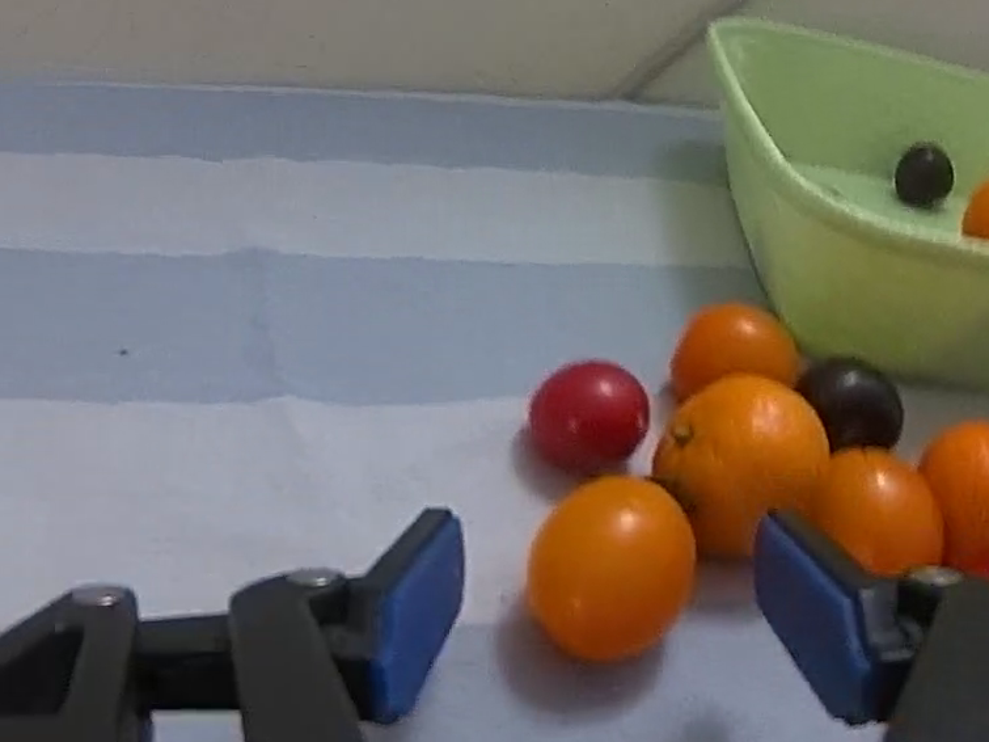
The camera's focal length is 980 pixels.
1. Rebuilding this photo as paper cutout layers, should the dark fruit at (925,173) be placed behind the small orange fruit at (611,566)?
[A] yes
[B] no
[A]
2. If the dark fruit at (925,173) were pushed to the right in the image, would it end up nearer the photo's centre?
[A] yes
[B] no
[B]
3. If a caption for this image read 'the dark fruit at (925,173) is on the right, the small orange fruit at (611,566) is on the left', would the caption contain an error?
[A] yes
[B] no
[B]
